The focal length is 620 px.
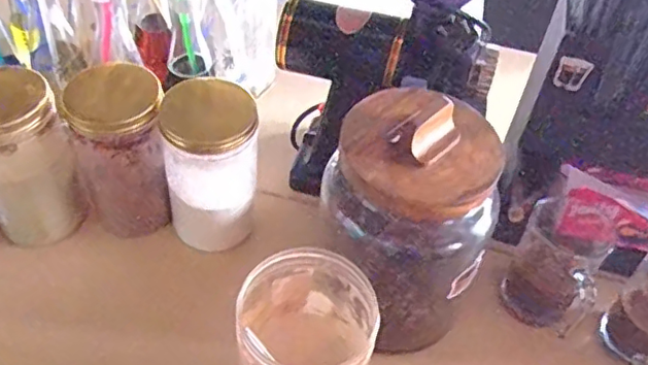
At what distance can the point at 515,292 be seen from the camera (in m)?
0.637

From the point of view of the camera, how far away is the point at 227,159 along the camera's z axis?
0.560 m

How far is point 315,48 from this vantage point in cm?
62.6

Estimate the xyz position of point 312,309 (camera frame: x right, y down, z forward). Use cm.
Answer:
(-0.9, 9.6, 47.2)

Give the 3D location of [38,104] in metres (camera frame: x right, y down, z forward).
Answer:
(-0.256, -0.070, 0.544)

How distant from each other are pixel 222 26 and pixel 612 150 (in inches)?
17.25

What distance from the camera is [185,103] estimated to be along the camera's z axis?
0.572 metres

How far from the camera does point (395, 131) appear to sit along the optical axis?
48.4 centimetres

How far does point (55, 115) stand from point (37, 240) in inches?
5.69

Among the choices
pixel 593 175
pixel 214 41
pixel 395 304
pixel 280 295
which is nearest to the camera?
pixel 280 295

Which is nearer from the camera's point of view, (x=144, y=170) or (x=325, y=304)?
(x=325, y=304)

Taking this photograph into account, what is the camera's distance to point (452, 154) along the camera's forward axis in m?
0.482

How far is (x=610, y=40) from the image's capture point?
0.548m

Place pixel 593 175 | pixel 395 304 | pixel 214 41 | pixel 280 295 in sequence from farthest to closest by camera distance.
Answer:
pixel 214 41 → pixel 593 175 → pixel 395 304 → pixel 280 295

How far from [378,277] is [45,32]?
454 millimetres

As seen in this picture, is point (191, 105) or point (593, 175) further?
point (593, 175)

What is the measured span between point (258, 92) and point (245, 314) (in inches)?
17.71

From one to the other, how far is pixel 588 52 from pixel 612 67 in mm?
26

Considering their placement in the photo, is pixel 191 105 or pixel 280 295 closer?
pixel 280 295

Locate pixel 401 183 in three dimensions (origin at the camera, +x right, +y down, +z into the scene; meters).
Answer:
(0.057, 0.000, 0.464)

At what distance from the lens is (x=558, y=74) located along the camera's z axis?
57.5cm

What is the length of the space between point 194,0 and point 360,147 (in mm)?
259

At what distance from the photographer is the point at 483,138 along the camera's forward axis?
0.502 meters
